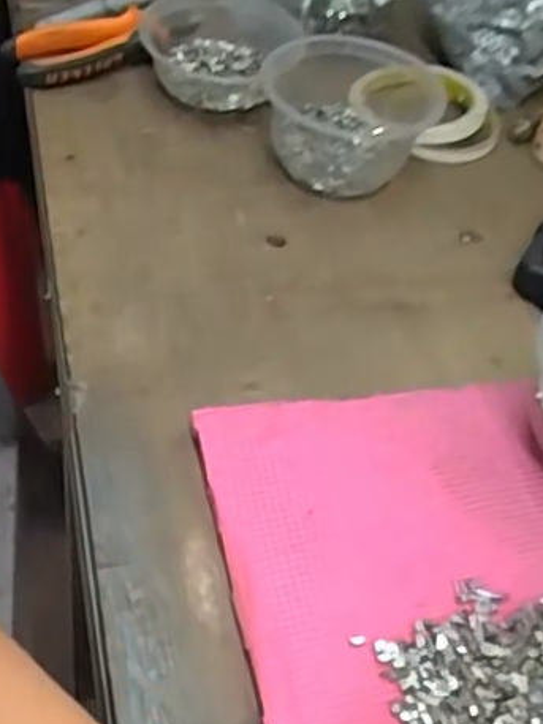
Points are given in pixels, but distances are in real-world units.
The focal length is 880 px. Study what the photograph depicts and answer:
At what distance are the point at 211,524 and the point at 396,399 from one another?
0.397 ft

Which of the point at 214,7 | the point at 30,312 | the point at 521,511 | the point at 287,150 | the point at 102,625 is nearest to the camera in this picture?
the point at 102,625

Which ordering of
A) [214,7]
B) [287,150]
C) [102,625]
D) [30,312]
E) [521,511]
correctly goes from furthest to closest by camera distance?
[30,312]
[214,7]
[287,150]
[521,511]
[102,625]

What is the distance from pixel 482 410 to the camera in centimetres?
47.2

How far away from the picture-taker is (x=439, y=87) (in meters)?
0.660

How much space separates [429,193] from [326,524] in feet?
0.902

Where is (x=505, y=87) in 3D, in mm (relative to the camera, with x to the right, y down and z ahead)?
(173, -204, 678)

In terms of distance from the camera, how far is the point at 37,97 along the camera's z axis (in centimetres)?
60.9

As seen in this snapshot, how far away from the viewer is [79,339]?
477 mm

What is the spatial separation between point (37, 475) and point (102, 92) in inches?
29.11

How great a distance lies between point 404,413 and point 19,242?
2.491ft

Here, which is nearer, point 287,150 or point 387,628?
point 387,628

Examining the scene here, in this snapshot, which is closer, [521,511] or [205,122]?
[521,511]

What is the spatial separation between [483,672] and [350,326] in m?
0.215

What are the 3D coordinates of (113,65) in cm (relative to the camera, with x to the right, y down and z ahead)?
(-11.3, -21.2, 62.8)

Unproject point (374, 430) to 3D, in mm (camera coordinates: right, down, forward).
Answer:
(51, 35, 451)

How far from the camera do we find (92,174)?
55.6cm

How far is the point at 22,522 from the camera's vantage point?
123.5 cm

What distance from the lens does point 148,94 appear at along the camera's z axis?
630 millimetres

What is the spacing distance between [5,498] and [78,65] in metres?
0.548

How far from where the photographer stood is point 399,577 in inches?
15.85

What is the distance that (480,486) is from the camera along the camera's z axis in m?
0.441

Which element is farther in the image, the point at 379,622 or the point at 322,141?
the point at 322,141
